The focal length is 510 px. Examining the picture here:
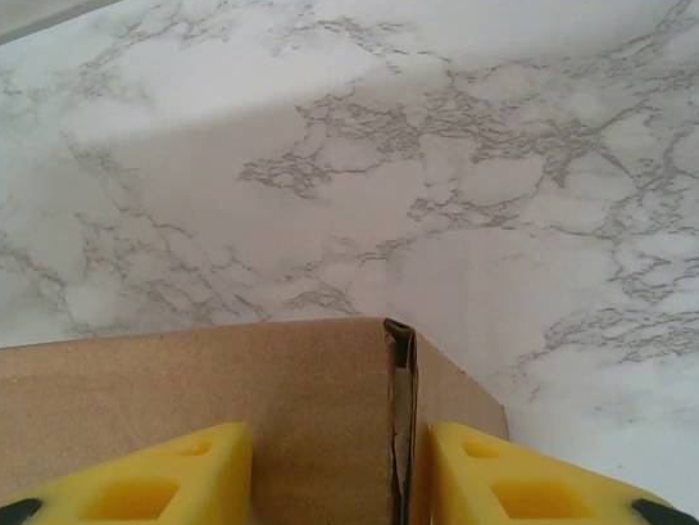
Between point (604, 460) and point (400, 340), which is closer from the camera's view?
point (400, 340)

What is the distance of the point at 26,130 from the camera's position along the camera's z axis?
431 mm

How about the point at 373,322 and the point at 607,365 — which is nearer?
the point at 373,322

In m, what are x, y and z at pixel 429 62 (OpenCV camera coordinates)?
(0.043, -0.109, 0.273)

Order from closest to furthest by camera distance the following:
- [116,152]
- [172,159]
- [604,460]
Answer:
[604,460]
[172,159]
[116,152]

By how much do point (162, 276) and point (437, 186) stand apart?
0.187 m

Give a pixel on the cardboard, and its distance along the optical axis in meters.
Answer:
(181, 379), 0.107 meters

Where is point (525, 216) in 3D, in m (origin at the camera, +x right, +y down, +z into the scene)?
(0.081, -0.021, 0.236)

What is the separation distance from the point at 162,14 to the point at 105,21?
68 millimetres

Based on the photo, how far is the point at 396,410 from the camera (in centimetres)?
8.7

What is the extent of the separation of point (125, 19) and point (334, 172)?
25.4 cm

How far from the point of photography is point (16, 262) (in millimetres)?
399

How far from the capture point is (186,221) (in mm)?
326

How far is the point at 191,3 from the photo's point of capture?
0.368m

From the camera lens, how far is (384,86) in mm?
282

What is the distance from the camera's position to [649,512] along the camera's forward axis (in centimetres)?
6.2

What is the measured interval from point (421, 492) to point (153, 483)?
0.045m

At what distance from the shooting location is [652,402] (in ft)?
0.661
